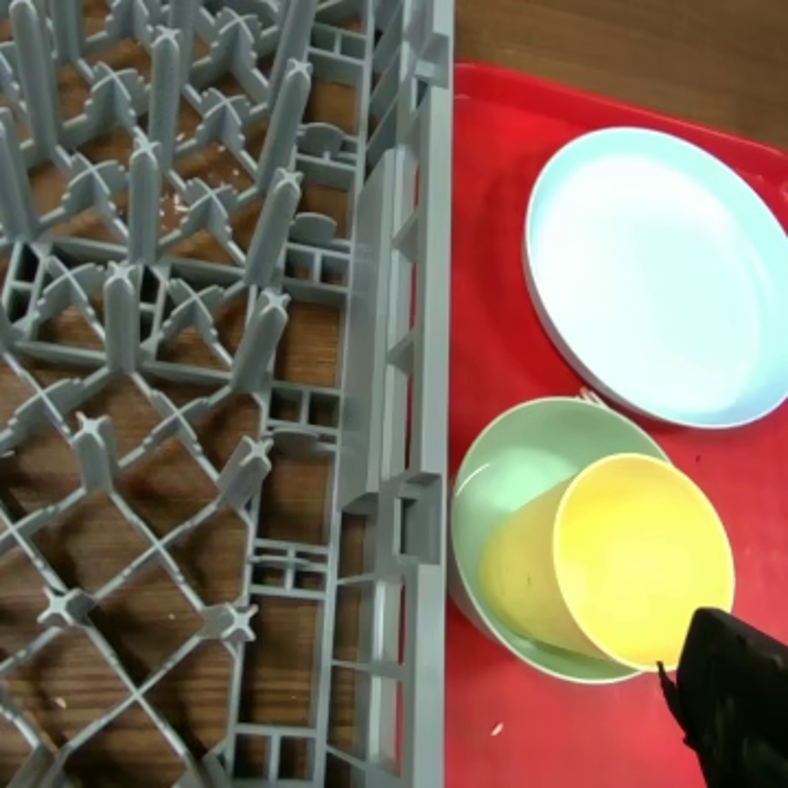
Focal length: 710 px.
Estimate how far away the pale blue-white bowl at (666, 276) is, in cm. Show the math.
Actual size: about 18.3 cm
Edges: (548, 163), (785, 399)
Size in the image = sqrt((785 - 548)^2 + (399 - 163)^2) = 334 px
Distance = focal length * actual size / size in the image = 710 * 18.3 / 334 = 38.9 cm
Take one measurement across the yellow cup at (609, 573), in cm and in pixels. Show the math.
Actual size: about 8.3 cm
Edges: (542, 640), (696, 487)
Size in the image = sqrt((696 - 542)^2 + (640 - 487)^2) = 217 px
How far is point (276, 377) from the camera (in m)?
0.335
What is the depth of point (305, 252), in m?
0.343
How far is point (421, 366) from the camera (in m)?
0.246
